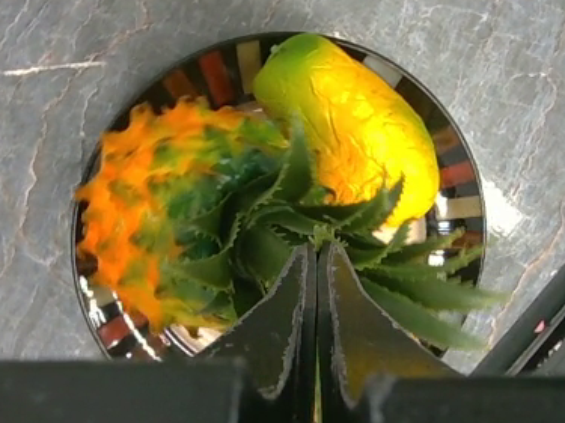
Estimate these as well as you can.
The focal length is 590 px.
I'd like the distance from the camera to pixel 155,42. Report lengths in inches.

12.4 in

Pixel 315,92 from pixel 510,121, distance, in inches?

6.0 in

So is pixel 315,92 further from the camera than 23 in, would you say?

no

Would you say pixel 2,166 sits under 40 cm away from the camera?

yes

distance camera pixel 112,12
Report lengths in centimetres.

31.0 cm

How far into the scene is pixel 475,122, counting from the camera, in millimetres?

351 mm

